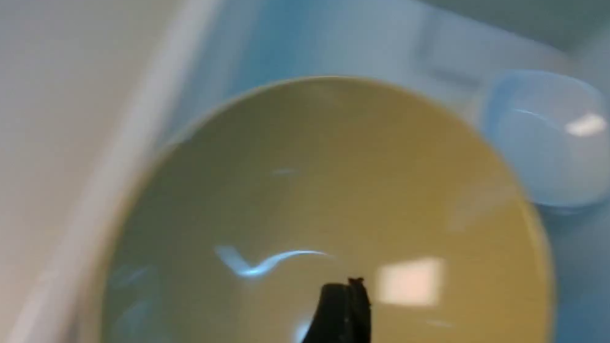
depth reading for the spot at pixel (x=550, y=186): 43.9 cm
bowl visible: yes
